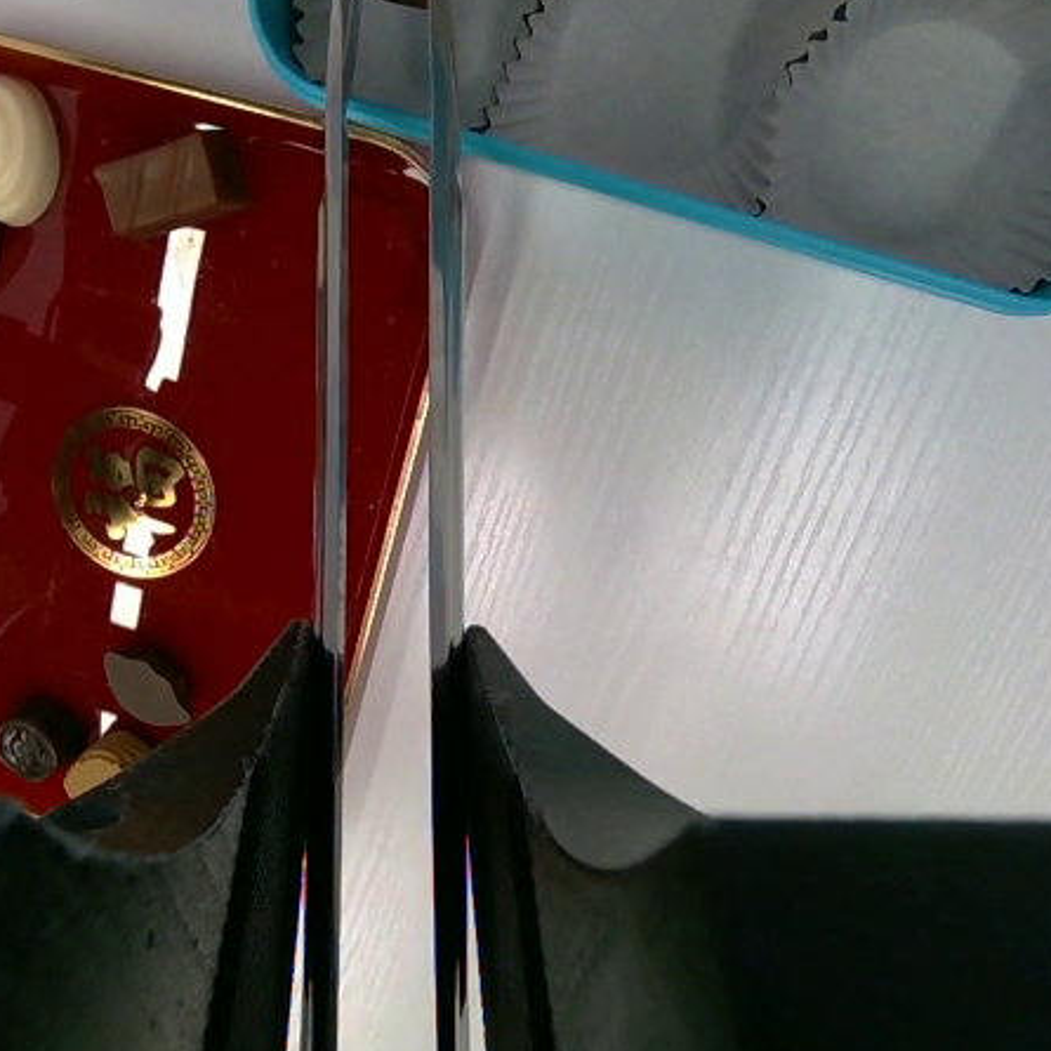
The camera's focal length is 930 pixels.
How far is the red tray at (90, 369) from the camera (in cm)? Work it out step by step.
True span ≈ 20.4 cm
Edges: (82, 716), (98, 63)
Span in the image = √((98 − 82)² + (716 − 63)²) = 653 px
Depth = focal length × true span ÷ span in the image = 930 × 20.4 ÷ 653 = 29.1 cm
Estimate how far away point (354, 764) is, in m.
0.306
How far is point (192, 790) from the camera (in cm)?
8.0
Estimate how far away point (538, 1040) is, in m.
0.063
